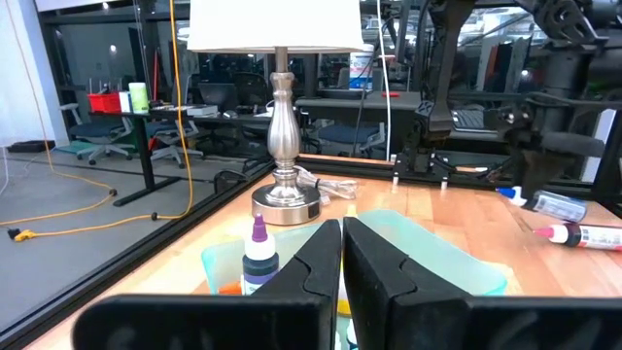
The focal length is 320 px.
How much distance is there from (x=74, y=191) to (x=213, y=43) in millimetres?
2666

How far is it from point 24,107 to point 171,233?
12.945 feet

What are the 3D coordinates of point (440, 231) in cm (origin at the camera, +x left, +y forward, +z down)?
(-20.3, 50.2, 8.6)

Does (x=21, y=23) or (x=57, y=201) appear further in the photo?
(x=21, y=23)

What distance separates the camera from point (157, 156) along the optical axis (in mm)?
3119

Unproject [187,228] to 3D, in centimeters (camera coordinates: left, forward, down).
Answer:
(20.0, 49.5, 8.0)

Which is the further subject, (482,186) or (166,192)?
(166,192)

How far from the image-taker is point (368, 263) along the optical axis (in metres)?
0.072

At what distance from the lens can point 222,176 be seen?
0.651 metres

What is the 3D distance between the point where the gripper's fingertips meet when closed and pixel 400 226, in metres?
0.319

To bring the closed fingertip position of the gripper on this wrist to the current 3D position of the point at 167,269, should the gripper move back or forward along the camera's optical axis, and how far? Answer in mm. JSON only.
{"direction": "forward", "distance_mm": 290}

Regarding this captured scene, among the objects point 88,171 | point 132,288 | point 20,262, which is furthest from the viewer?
point 88,171

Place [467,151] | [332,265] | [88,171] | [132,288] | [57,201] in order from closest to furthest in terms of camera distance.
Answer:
[332,265] < [132,288] < [467,151] < [57,201] < [88,171]

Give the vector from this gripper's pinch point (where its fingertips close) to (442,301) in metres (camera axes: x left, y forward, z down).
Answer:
(-0.007, -0.069, -0.003)

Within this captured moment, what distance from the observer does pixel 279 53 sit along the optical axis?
1.603 feet

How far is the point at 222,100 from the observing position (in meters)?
2.268

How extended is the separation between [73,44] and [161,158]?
5.146ft

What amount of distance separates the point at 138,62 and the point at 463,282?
369.7 centimetres

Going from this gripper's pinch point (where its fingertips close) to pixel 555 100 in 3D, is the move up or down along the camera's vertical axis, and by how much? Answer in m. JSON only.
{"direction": "up", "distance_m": 0.120}

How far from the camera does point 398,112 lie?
3.271 feet

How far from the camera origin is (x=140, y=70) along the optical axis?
10.488 feet

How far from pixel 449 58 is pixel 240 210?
1.602ft

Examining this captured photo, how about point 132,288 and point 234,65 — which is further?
point 234,65

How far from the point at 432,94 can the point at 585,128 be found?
10.76 inches

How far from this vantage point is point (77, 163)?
311.5cm

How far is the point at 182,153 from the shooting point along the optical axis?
3146 millimetres

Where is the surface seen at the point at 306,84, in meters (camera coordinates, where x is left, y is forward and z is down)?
(0.028, 1.236, -0.370)
